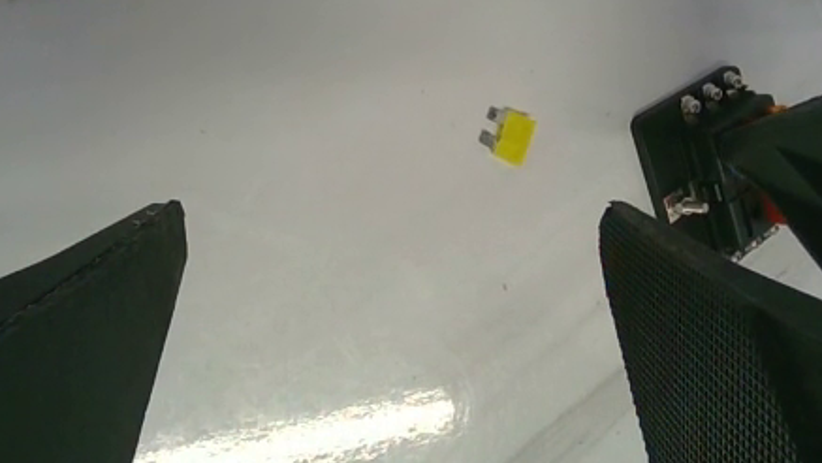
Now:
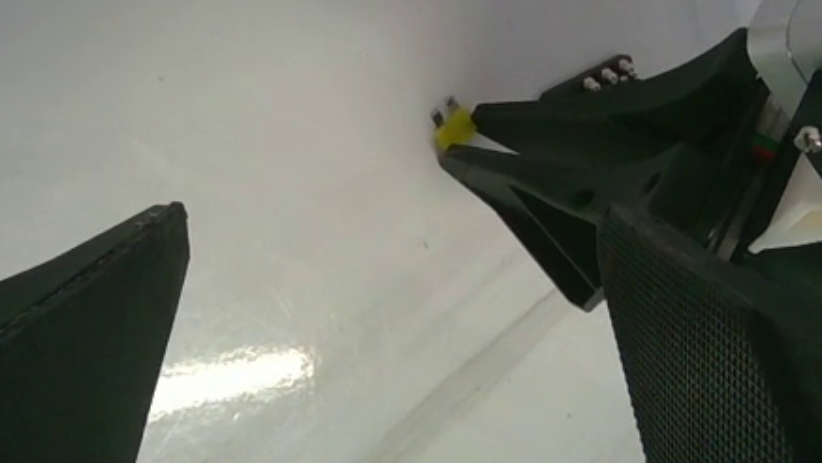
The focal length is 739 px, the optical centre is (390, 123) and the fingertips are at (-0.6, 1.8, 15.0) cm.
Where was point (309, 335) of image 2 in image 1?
[379, 385]
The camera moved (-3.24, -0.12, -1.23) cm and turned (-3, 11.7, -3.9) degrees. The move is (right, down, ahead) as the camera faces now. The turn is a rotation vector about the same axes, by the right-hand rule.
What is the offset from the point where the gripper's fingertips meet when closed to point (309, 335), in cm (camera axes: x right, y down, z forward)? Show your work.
In image 1: (379, 385)
Lens distortion: small
Without the rotation = (379, 385) rotated by (3, -11.7, 3.9) degrees = (210, 342)
Disparity in x = 210 - 309 = -99 px
Pixels from centre = 210 - 390 = -180 px
Depth = (focal length * move right - pixels from centre * move ahead) / disparity = (739 * (-3.24) - (-180) * (-1.23)) / (-99) = (-2394.36 - 221.4) / (-99) = -2615.76 / (-99) = 26.4 cm
Right of the camera = (x - centre x) * depth / focal length = (309 - 390) * 26.4 / 739 = -2.9 cm
Down from the camera = (y - centre y) * depth / focal length = (335 - 123) * 26.4 / 739 = 7.6 cm
Offset = (right, down, depth) - fingertips = (-2.9, 7.6, 26.4) - (-0.6, 1.8, 15.0) = (-2.3, 5.8, 11.4) cm
If I closed now, would that point be between the fingertips? no
